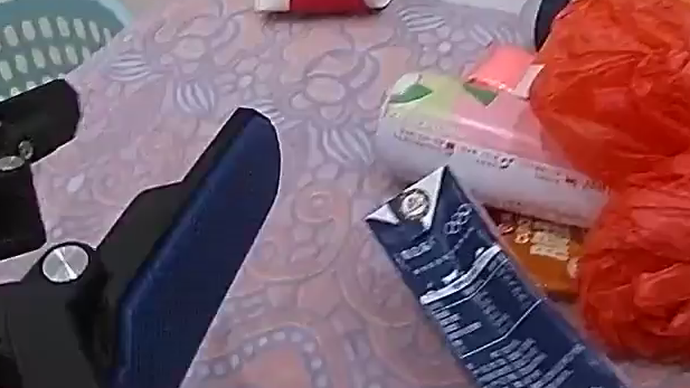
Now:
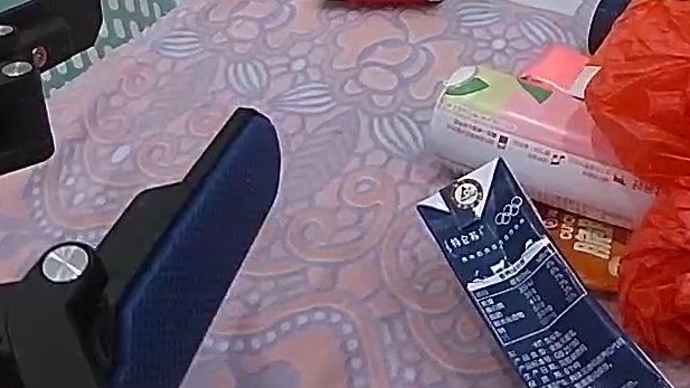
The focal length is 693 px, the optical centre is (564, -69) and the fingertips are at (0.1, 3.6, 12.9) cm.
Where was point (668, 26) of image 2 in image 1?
[610, 20]
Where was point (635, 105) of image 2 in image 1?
[581, 103]
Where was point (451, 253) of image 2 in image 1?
[403, 265]
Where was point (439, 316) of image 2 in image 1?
[400, 330]
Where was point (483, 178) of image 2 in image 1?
[430, 187]
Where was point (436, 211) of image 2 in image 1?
[385, 224]
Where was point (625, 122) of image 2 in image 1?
[572, 121]
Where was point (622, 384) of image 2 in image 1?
out of view
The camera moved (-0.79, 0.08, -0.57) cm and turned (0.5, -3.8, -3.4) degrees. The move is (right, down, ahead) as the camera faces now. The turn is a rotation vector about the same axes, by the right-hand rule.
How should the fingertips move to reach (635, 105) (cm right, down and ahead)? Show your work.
Match in image 1: (581, 103)
Lens distortion: too large to triangulate
Depth by eye ≈ 25.3 cm
Right of the camera ≈ 2.7 cm
Down from the camera ≈ 6.5 cm
From the fingertips = (right, down, depth) - fingertips = (2.7, 6.5, 25.3) - (0.1, 3.6, 12.9) = (2.6, 2.9, 12.4) cm
Is that point where the fingertips would close? no
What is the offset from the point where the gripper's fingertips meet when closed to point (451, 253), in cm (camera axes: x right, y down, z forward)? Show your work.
Match in image 1: (403, 265)
Lens distortion: too large to triangulate
Depth by eye ≈ 21.6 cm
Right of the camera ≈ -3.9 cm
Down from the camera ≈ 11.0 cm
From the fingertips = (right, down, depth) - fingertips = (-3.9, 11.0, 21.6) - (0.1, 3.6, 12.9) = (-4.0, 7.4, 8.7) cm
Is that point where the fingertips would close? no
